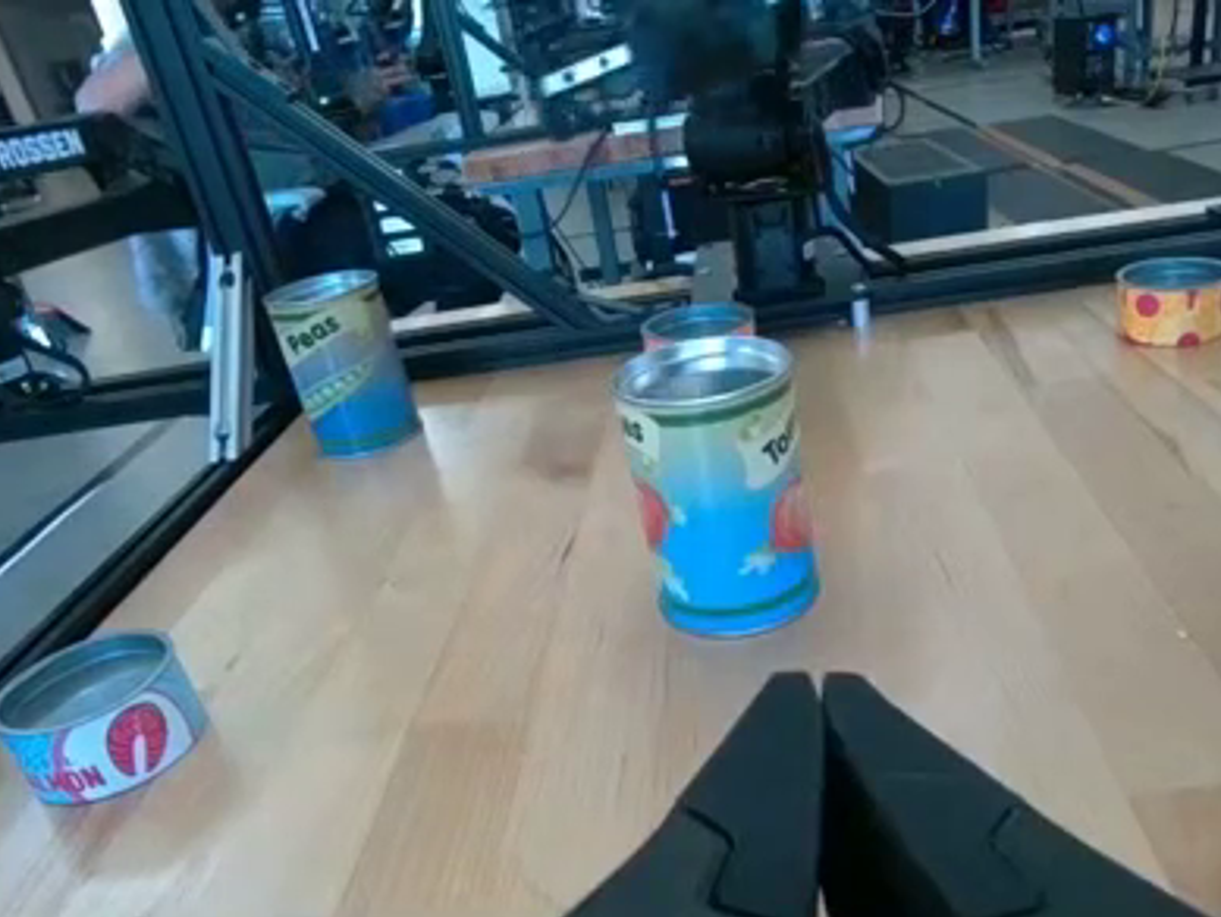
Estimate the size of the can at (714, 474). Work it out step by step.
Real size ≈ 11.5 cm
Edge pixels: (697, 339), (735, 635)
Size in the image = √((735 - 697)² + (635 - 339)²) = 298 px
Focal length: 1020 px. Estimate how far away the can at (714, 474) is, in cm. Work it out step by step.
Distance = focal length × real size / size in the image = 1020 × 11.5 / 298 = 39.4 cm
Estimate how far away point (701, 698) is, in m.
0.364
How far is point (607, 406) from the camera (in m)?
0.638
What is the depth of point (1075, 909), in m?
0.061
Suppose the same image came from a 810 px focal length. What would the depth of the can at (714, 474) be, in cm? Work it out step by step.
Distance = focal length × real size / size in the image = 810 × 11.5 / 298 = 31.3 cm
